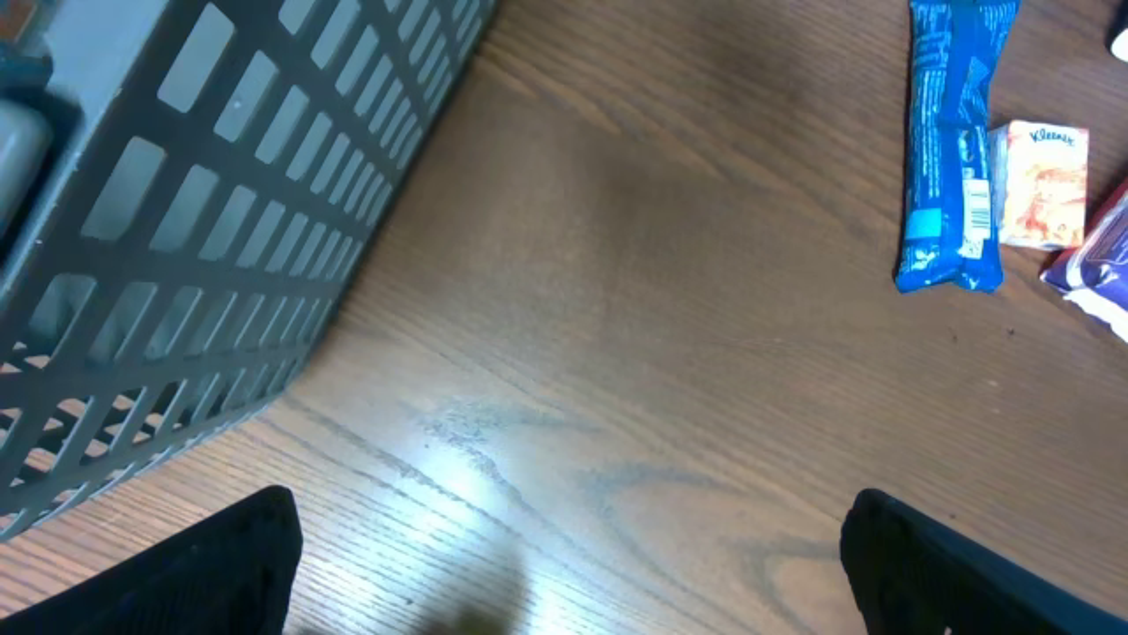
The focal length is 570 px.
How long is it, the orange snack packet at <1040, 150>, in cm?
7.6 centimetres
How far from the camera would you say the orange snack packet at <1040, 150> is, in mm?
351 millimetres
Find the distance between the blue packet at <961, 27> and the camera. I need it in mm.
358 millimetres
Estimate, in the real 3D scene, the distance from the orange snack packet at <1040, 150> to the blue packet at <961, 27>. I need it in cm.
9.2 centimetres
